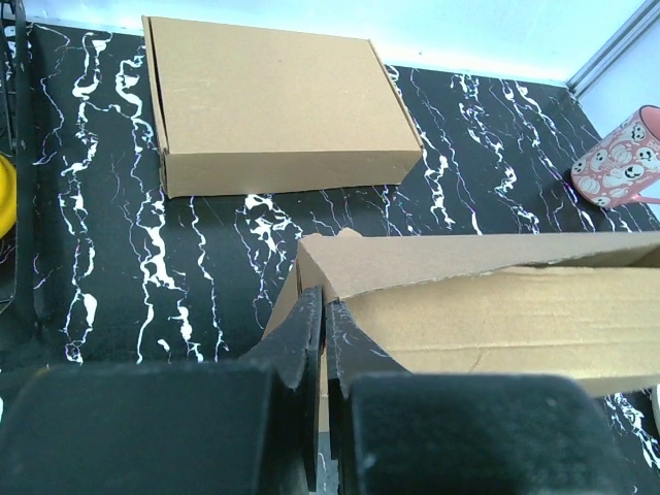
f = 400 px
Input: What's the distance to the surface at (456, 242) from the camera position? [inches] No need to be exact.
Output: Approximately 8 inches.
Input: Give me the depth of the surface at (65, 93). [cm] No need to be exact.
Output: Approximately 40 centimetres.
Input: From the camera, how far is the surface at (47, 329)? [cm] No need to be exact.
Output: Approximately 29 centimetres.
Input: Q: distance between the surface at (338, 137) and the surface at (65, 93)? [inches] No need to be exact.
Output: Approximately 11 inches.
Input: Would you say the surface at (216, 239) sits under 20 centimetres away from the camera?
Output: No.
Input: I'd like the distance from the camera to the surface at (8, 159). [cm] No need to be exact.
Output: Approximately 35 centimetres.
